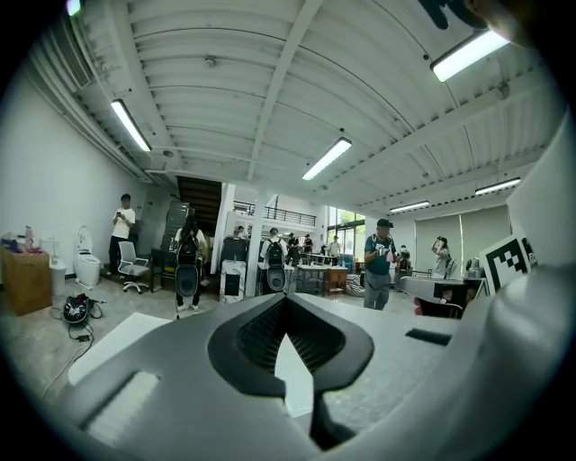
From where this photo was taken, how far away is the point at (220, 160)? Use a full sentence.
Seen from the camera, the point at (220, 160) lies at a depth of 261.6 centimeters.
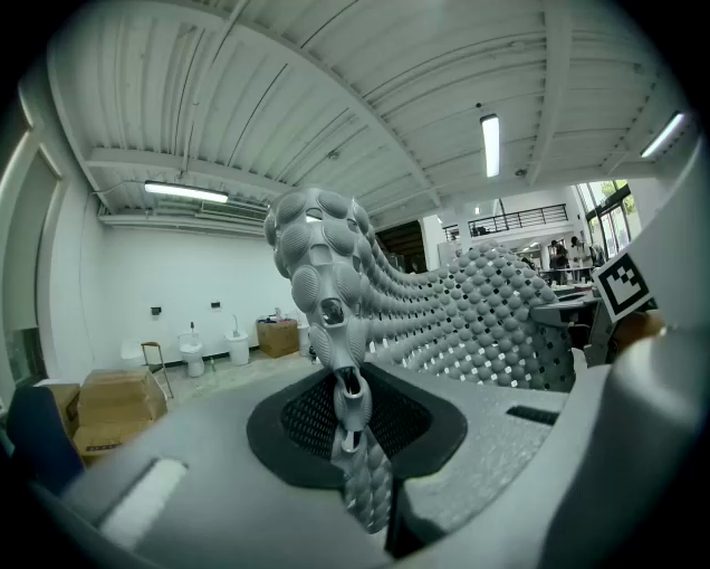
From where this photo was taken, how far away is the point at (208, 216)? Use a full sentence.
Seen from the camera, the point at (208, 216) lies at a depth of 216.2 centimeters.
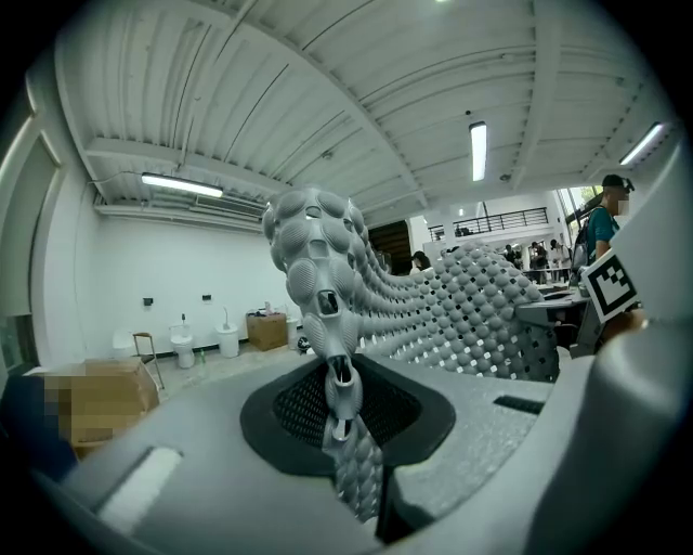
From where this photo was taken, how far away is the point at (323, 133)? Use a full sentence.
Seen from the camera, the point at (323, 133) lies at a depth of 153.0 centimeters.
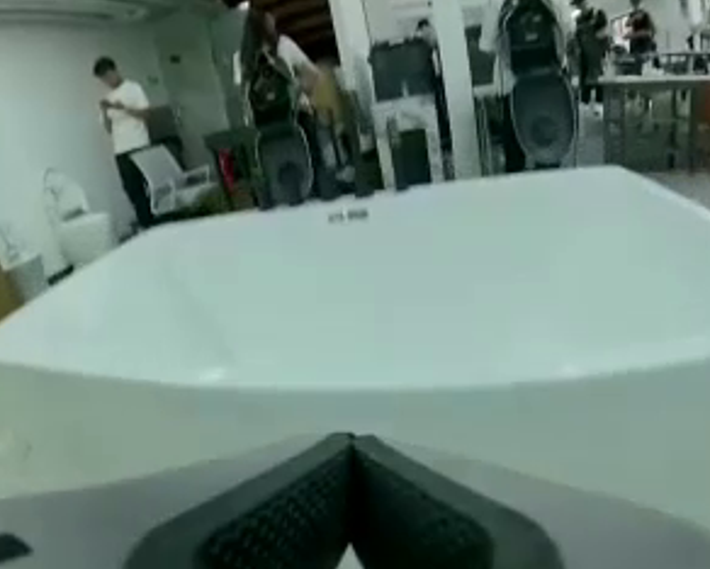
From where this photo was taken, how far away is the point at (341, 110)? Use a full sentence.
Seen from the camera, the point at (341, 110) lies at a depth of 319.4 centimeters.
